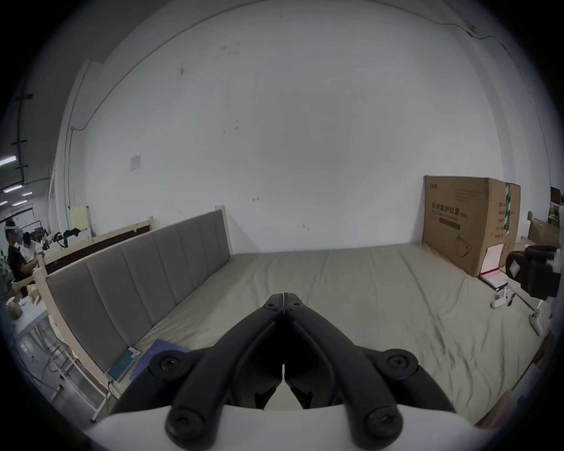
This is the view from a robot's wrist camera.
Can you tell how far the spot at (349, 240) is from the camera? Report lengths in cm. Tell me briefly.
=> 109.9 centimetres from the camera.
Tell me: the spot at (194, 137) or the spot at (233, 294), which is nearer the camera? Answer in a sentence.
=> The spot at (233, 294) is closer.
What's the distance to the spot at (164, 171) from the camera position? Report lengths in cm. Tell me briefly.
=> 121.9 centimetres, roughly.
